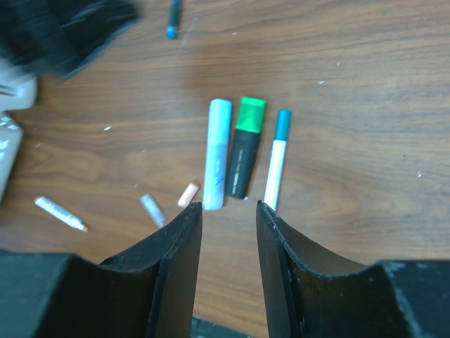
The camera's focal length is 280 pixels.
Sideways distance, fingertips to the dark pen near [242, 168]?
0.013 m right
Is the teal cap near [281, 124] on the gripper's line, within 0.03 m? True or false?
false
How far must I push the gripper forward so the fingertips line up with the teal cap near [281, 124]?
about 0.128 m
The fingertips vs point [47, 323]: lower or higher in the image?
higher
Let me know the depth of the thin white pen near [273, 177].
about 0.280 m
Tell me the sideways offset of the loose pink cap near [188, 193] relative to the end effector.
0.048 m left
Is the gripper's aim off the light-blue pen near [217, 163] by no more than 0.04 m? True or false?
false
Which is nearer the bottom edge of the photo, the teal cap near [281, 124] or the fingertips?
the fingertips
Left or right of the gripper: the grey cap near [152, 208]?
left
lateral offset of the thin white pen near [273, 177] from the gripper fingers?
0.045 m right
